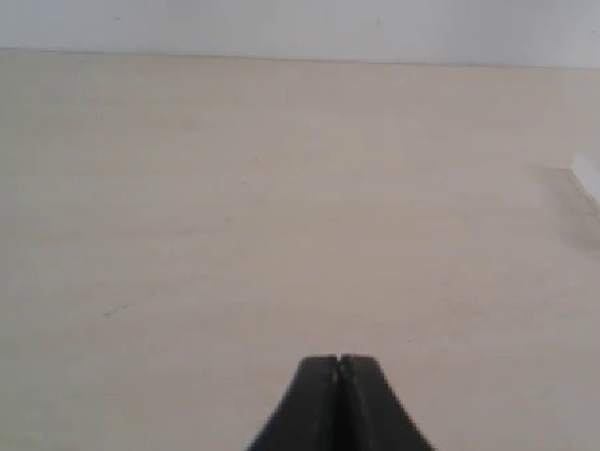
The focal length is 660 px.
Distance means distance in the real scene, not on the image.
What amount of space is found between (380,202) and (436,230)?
4.8cm

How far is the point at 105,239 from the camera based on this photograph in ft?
1.385

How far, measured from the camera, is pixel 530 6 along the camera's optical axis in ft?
2.268

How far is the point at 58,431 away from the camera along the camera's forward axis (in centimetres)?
30.7

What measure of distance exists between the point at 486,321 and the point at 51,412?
238 mm

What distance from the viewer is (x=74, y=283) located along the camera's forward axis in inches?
15.24

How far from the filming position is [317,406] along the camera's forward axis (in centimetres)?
9.6

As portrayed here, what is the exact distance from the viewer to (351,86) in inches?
25.36

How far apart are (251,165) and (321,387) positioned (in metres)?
0.414

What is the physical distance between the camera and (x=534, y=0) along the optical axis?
688 millimetres

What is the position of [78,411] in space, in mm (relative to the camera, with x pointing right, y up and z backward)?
(-103, -87, -317)

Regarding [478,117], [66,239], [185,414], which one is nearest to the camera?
[185,414]

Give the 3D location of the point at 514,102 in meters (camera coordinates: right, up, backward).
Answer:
(0.213, 0.122, -0.648)

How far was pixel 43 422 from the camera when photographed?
0.311 m

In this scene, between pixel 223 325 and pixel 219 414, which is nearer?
pixel 219 414

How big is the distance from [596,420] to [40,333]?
29.1 centimetres

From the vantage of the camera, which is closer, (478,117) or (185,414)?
(185,414)

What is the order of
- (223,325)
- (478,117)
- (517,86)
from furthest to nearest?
(517,86)
(478,117)
(223,325)

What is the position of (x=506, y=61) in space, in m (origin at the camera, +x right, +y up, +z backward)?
(0.230, 0.183, -0.726)

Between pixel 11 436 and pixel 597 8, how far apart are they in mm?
687

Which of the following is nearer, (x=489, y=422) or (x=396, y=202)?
(x=489, y=422)

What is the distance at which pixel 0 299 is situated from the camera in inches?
14.65

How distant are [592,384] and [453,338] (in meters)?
0.077
